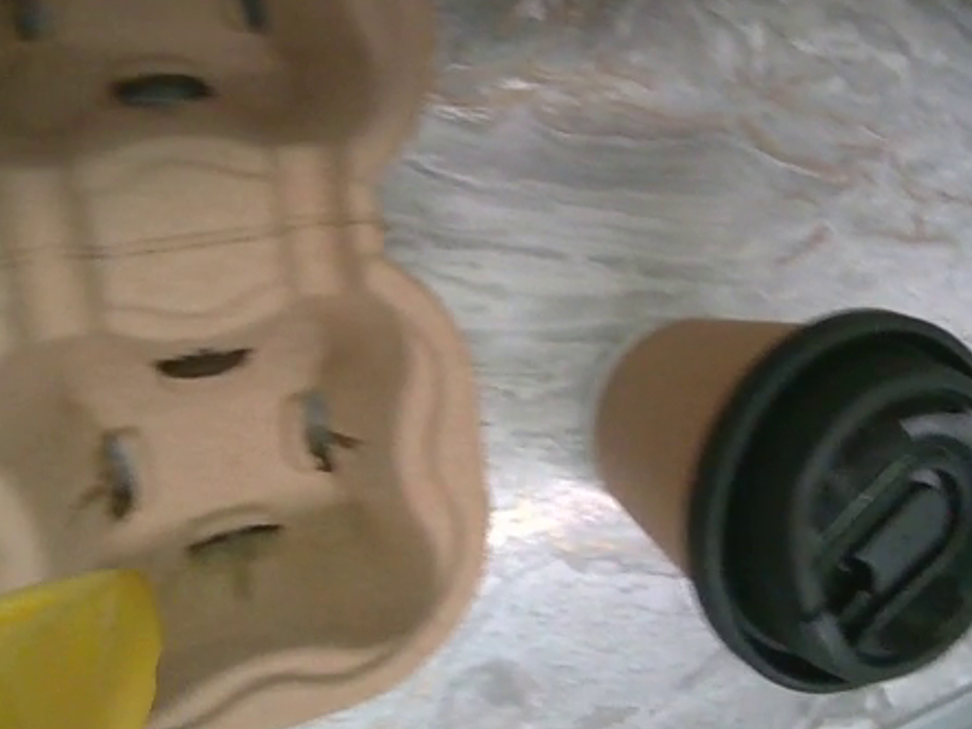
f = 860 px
How far does the hand have to reach forward to get level with the round black plastic lid? Report lengths in cm. Round it.
=> 8 cm
State whether the round black plastic lid appears left or right of the gripper.
=> right
